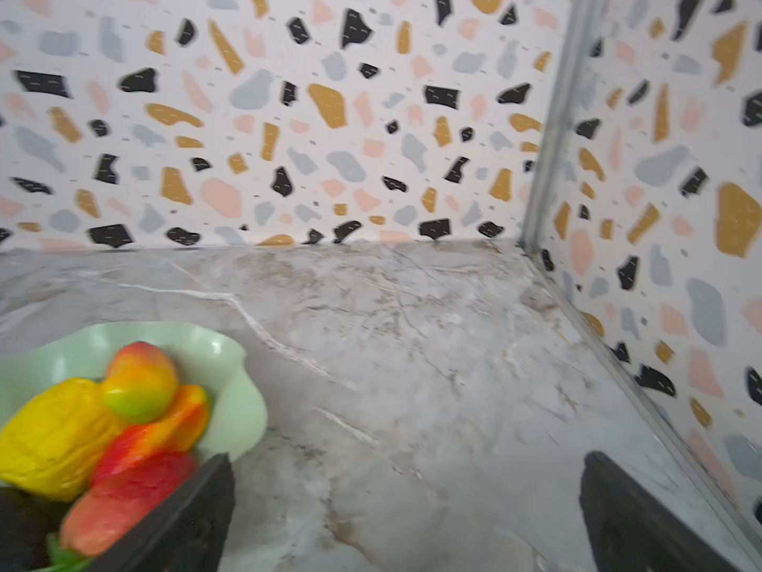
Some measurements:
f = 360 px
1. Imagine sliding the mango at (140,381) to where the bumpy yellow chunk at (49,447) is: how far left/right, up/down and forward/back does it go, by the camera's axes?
left: 4.2 cm, down: 3.2 cm and back: 1.9 cm
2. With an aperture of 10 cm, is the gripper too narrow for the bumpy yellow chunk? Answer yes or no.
no
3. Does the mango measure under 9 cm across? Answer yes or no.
yes
